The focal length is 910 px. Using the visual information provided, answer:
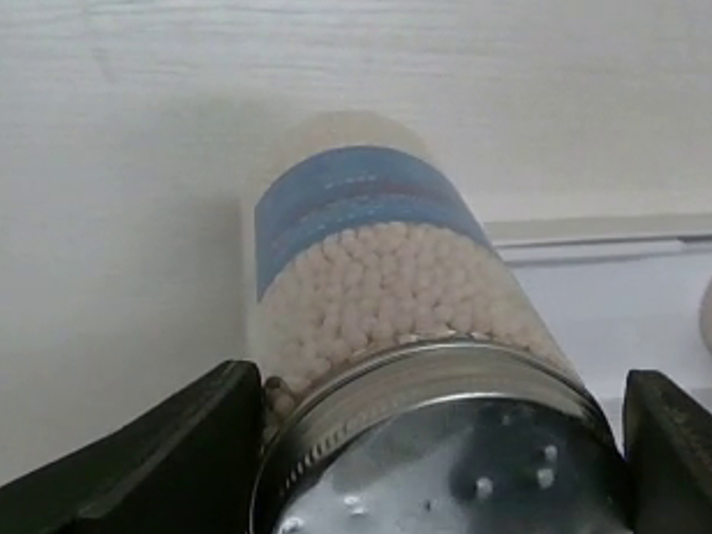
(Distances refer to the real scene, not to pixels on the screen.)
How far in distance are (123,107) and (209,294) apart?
8.1 cm

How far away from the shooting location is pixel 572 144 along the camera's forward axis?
404 millimetres

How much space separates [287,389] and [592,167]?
299 mm

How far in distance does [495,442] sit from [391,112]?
0.28 metres

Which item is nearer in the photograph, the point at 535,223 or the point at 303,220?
the point at 303,220

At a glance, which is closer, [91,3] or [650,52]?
[91,3]

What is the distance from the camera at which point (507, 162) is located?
0.40m

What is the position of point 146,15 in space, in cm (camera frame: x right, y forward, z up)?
(-7.9, 36.4, 9.7)

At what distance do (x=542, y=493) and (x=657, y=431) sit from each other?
0.073 ft

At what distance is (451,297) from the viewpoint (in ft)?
0.49

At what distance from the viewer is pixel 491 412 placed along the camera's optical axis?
125mm

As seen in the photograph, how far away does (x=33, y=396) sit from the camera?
0.38 m

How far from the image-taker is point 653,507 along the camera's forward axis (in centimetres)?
12.0

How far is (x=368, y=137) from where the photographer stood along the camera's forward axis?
9.20 inches

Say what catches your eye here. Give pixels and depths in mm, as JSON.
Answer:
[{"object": "blue-banded bottle", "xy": [359, 243], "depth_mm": 168}]

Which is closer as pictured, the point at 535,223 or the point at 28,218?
the point at 28,218

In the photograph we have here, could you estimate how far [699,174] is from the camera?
0.42 meters

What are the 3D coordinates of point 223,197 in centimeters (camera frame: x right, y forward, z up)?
(-5.3, 38.0, 2.8)
